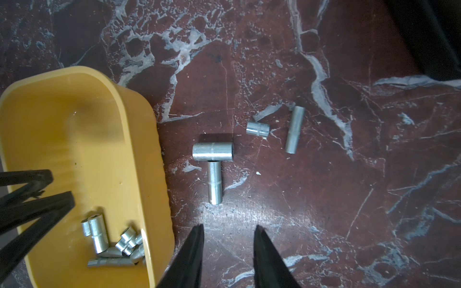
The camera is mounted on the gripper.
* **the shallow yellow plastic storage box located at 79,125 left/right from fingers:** 21.1 cm left.
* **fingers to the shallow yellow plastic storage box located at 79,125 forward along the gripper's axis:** 15.0 cm.
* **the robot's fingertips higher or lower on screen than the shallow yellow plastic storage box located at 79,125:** Lower.
